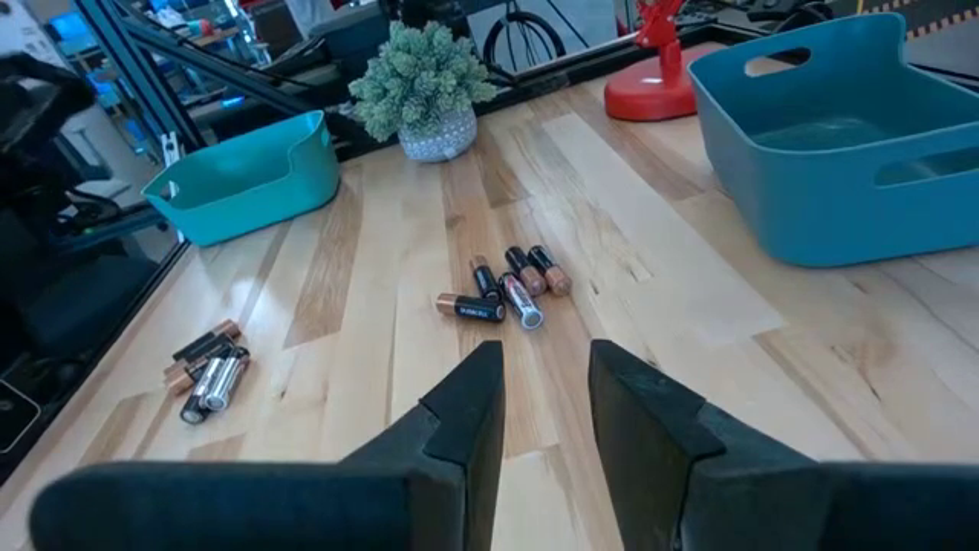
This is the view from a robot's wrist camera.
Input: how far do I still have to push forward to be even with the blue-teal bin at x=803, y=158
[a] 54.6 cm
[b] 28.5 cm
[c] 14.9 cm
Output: c
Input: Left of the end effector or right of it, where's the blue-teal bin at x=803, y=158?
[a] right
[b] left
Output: a
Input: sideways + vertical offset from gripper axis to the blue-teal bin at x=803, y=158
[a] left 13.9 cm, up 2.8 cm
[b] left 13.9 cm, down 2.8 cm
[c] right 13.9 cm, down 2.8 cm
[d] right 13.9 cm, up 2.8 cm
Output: d
